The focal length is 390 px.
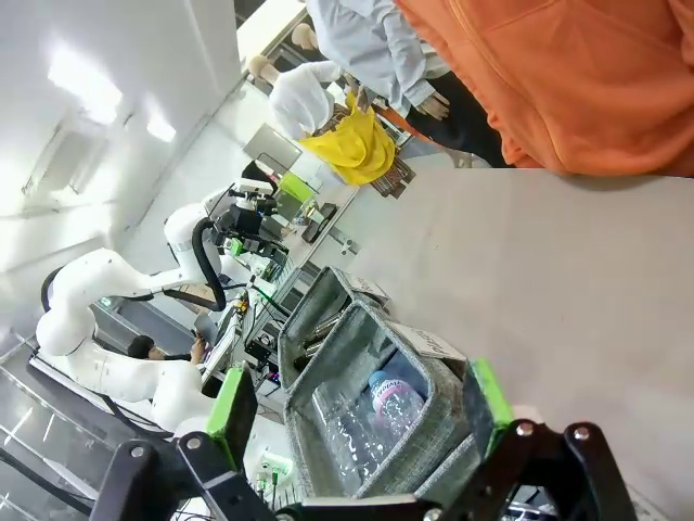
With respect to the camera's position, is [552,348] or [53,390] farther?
[53,390]

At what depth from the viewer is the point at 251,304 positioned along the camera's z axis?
2391mm

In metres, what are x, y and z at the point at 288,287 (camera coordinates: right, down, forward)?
(-0.341, 0.106, 2.250)

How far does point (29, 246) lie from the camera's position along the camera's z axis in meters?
2.283

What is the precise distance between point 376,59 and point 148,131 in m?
3.169

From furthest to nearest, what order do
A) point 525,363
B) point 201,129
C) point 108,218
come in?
1. point 201,129
2. point 108,218
3. point 525,363

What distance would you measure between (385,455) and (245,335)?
80.46 inches

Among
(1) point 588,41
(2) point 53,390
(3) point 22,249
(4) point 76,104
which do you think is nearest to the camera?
(1) point 588,41

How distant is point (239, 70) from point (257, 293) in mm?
3804

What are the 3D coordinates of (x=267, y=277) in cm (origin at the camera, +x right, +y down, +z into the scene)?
(-50.2, 5.3, 241.0)

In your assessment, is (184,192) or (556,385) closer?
(556,385)

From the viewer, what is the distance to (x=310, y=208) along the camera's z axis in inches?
103.83

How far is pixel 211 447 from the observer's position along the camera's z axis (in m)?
0.095

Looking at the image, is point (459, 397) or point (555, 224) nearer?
point (459, 397)

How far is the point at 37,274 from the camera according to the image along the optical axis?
2.563 meters

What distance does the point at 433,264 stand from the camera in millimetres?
680

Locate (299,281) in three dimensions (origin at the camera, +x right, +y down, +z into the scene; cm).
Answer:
(-27.8, 7.5, 225.2)

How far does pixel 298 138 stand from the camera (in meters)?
2.377

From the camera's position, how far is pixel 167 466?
92mm

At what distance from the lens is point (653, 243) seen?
12.12 inches

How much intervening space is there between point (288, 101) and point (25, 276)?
96.83 inches

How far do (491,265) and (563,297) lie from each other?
15.8cm

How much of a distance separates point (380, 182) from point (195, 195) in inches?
130.52
